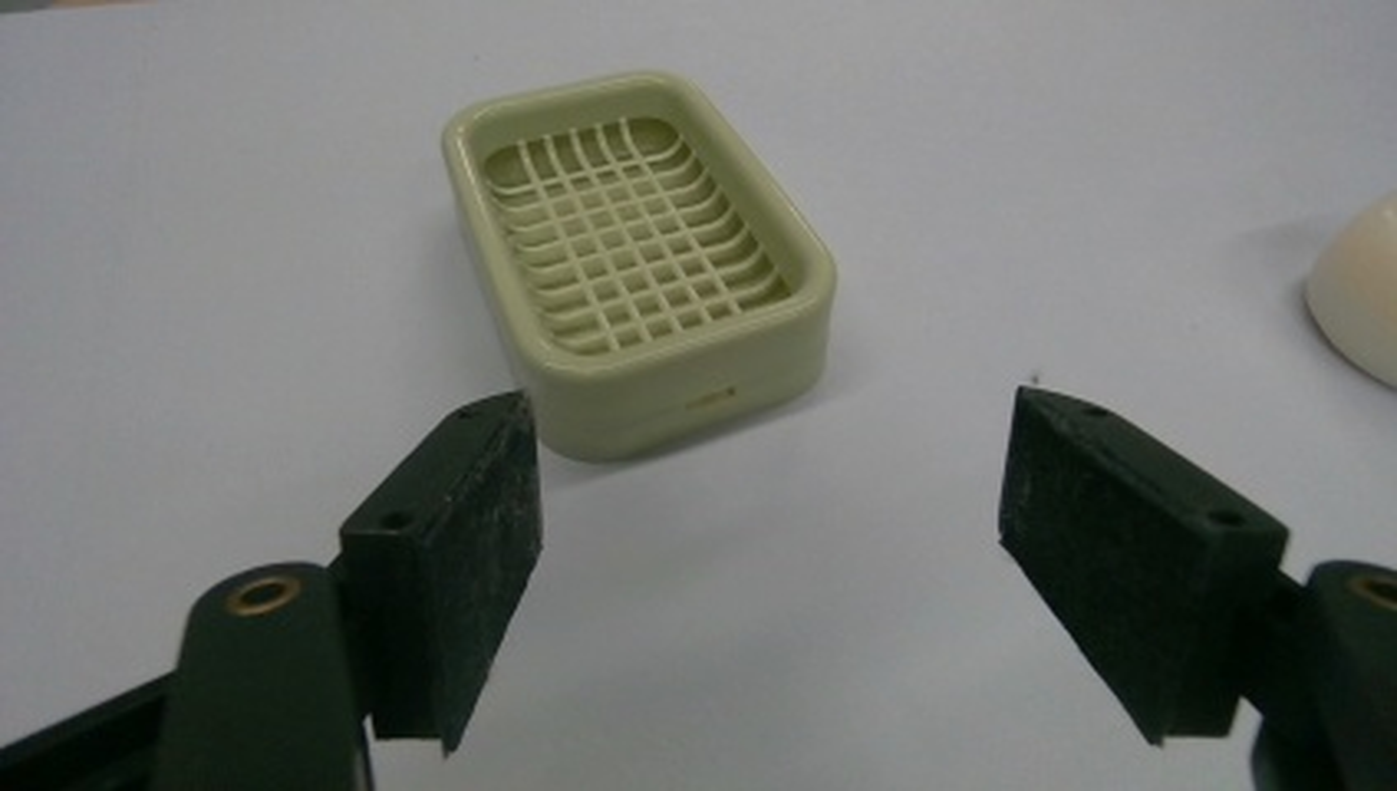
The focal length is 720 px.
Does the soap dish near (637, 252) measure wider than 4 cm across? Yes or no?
Yes.
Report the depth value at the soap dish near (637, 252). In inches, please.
8.2
